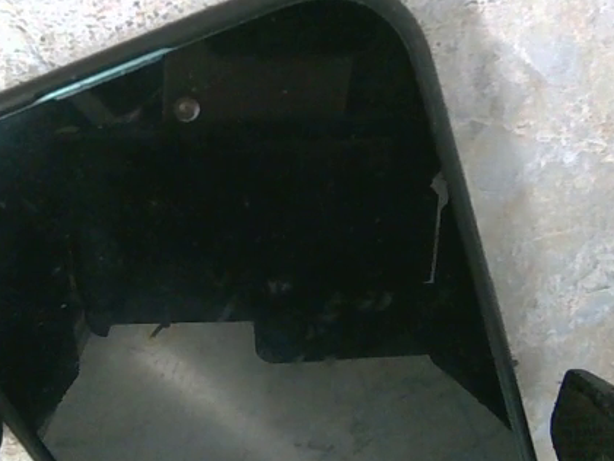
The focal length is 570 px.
Next, the distance between pixel (390, 136) and pixel (236, 64). Give it in inches. Leave out the unit.

0.9

how far between pixel (430, 349) and pixel (37, 251)
Give it in inches. Leave out the unit.

2.5

I'm wondering how far pixel (321, 82) is from pixel (515, 44). Give it in inches. Leave out the unit.

1.1

how far away is pixel (321, 82) from the camera in this shot
Give it in inches. Leave out the unit.

3.0

What's the depth to pixel (390, 136) in inches? Leave out the unit.

3.1

Between pixel (236, 64) and pixel (430, 349), how much farther out is the latter in inches? Leave out the unit.

0.9

